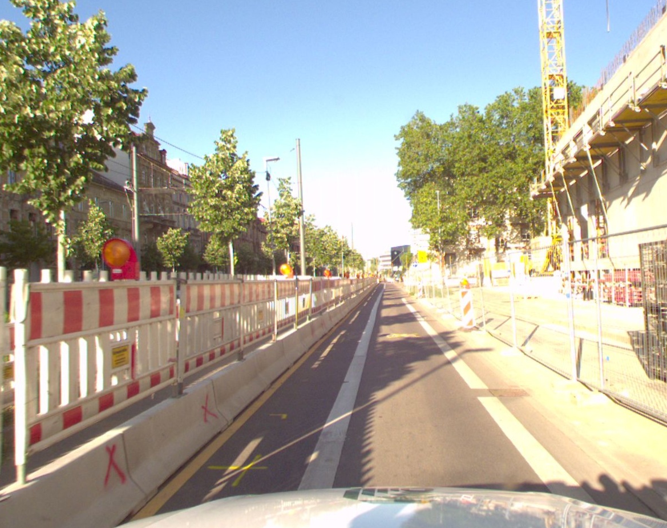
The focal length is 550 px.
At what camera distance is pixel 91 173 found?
8.88 meters

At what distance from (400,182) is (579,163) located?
4050 centimetres

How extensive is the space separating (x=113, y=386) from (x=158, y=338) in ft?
2.84

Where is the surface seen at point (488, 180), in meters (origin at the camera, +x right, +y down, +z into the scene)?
(17.73, -9.32, 61.46)

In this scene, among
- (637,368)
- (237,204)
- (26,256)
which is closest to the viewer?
(637,368)

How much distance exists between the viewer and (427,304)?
3158cm

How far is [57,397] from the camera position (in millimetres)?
3327

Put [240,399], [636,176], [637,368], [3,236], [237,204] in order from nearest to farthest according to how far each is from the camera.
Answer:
[240,399] < [637,368] < [237,204] < [636,176] < [3,236]

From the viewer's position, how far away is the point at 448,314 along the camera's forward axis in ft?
75.3

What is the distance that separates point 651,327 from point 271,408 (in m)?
5.26

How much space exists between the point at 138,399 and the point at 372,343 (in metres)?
9.09

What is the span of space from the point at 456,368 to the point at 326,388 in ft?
8.72

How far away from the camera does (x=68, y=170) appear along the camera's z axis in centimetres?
904

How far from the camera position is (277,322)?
9.74 metres

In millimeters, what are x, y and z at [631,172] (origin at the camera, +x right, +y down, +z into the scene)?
(14314, -4302, 25379)

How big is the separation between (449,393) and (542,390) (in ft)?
4.12

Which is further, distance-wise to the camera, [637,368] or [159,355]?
[637,368]

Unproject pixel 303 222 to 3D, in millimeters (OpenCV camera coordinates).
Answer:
(-1616, -2440, 33564)

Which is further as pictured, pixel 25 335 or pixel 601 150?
pixel 601 150

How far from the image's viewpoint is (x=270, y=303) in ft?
29.9

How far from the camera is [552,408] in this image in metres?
6.26

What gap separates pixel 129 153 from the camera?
9.20 meters

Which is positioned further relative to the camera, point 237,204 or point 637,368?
point 237,204
